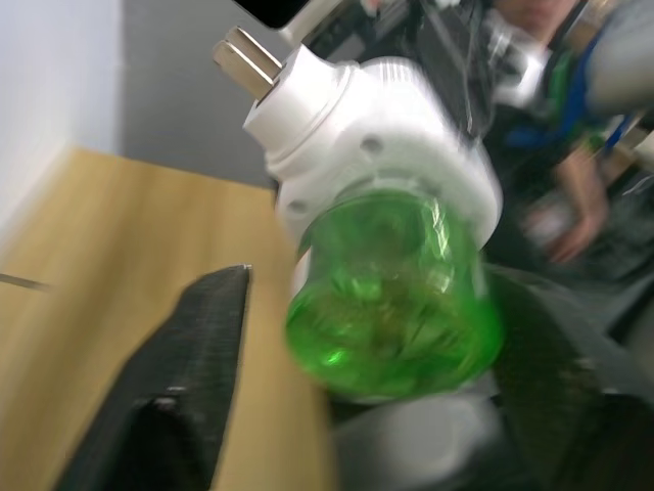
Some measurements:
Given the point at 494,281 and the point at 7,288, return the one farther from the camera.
point at 7,288
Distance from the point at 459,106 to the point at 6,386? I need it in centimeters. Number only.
35.0
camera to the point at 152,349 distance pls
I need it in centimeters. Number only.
6.5
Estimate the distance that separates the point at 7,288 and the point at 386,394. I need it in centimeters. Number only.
37.6
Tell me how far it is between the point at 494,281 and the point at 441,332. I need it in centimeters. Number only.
1.7
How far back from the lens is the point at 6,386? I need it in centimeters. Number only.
28.4
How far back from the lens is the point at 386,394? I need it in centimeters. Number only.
8.9
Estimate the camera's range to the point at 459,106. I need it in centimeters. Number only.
9.8
